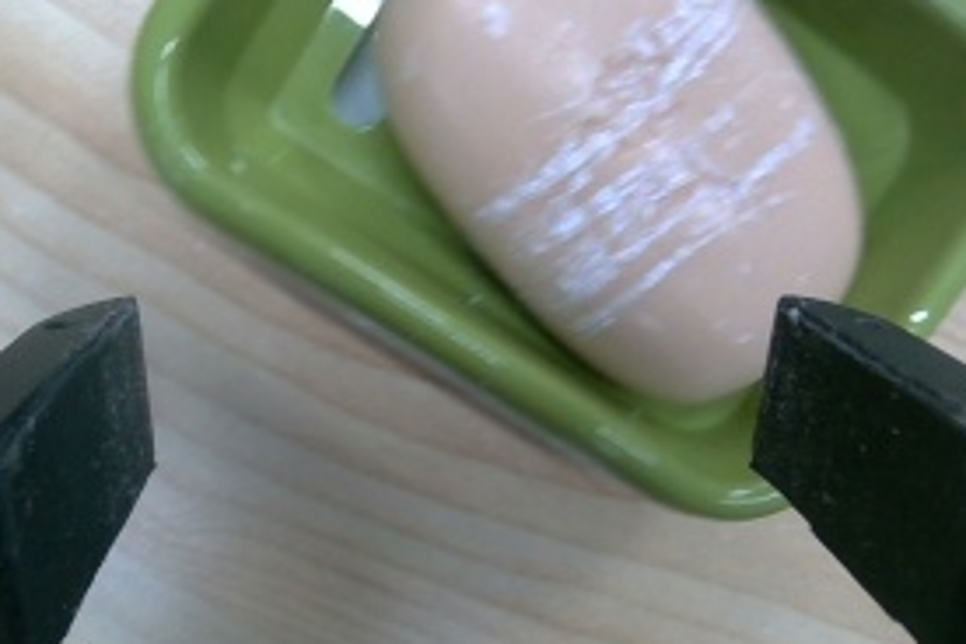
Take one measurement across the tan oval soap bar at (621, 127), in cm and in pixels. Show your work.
Real span ≈ 5.5 cm
Edges: (481, 254), (754, 8)
Apparent span = sqrt((754 - 481)^2 + (254 - 8)^2) = 367 px
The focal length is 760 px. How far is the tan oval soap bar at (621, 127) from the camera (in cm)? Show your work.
Depth = focal length * real span / apparent span = 760 * 5.5 / 367 = 11.4 cm
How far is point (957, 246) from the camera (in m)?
0.118
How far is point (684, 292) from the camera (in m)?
0.117
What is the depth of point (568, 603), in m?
0.165
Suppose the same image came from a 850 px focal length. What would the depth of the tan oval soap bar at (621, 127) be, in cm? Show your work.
Depth = focal length * real span / apparent span = 850 * 5.5 / 367 = 12.7 cm
